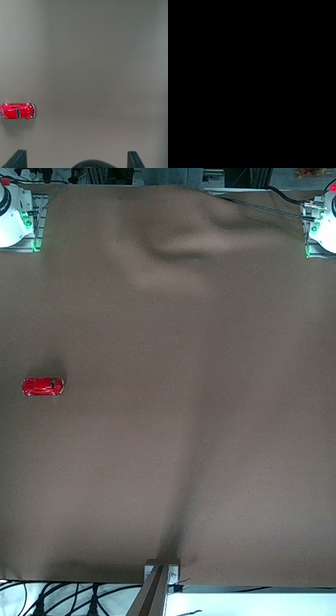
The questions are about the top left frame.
Q: Horizontal alignment with the red beetle toy @ (16, 111) requires moving which way, left or right?
A: left
Q: Given the gripper's current pointing direction, how far ahead of the fingertips is the red beetle toy @ (16, 111)?
A: roughly 0.282 m
